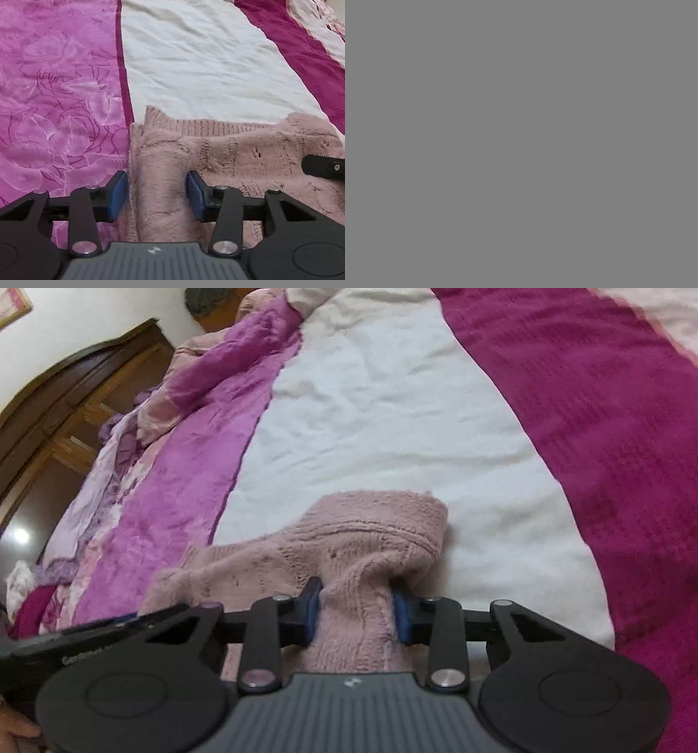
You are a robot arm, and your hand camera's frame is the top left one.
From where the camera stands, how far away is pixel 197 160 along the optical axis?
16.3cm

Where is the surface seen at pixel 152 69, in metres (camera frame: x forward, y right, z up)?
(0.271, -0.023, 0.083)

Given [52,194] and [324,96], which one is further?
[324,96]

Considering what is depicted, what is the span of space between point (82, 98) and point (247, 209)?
18.5 centimetres

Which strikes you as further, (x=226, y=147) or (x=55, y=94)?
(x=55, y=94)

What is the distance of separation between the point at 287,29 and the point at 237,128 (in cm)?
42.5

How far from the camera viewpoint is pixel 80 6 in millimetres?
351

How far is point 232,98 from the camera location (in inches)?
10.36

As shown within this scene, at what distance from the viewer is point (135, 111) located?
220mm

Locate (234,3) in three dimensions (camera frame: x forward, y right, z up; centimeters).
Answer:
(52.4, 16.5, 34.4)

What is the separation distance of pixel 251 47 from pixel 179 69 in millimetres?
163

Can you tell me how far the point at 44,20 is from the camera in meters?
0.299

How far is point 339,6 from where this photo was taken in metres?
1.444

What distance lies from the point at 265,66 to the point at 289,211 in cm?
30.2

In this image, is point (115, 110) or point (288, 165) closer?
point (288, 165)

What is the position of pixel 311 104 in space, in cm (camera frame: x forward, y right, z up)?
(30.7, 20.6, 4.9)

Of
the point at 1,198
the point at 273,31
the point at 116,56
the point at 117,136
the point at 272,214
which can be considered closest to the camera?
the point at 272,214

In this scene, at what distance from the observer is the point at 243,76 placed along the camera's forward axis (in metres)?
0.300

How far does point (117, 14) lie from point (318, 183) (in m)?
0.371

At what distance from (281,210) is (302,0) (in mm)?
764

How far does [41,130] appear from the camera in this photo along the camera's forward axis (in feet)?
0.604

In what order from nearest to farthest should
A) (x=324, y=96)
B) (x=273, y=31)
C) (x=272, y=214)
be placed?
(x=272, y=214) → (x=324, y=96) → (x=273, y=31)

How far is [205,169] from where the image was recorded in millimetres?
167
